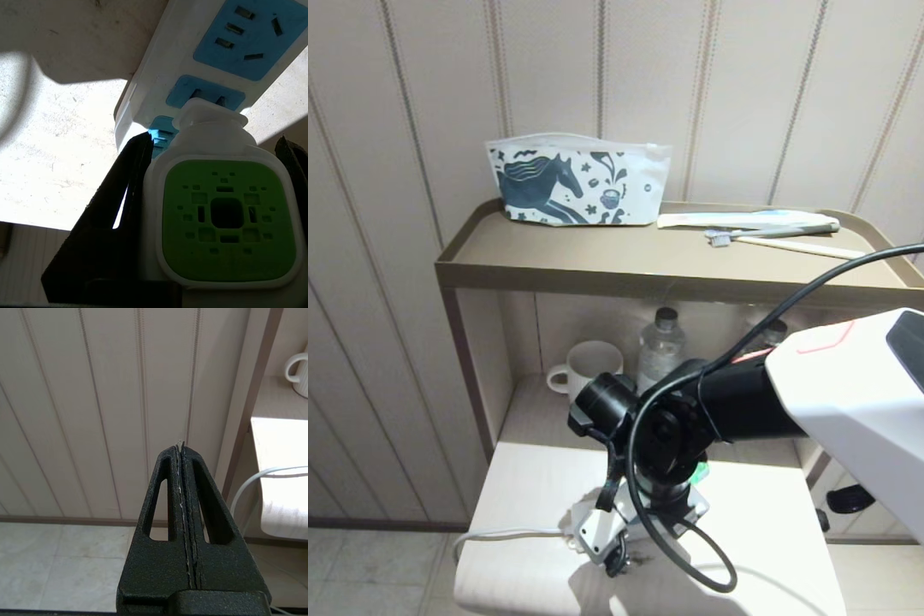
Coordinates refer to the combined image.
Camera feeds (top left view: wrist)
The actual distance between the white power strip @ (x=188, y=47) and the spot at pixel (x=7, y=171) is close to 163 mm.
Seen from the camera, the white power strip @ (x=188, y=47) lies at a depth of 114 mm.
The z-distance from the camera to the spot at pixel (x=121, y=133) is 157 mm.
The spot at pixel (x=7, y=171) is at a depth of 214 mm.
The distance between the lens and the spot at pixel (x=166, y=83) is 125 mm.
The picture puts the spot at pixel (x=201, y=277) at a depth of 70 mm.
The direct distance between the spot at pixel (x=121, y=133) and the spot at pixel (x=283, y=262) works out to 107 mm.
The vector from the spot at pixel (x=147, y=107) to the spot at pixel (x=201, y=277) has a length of 85 mm.
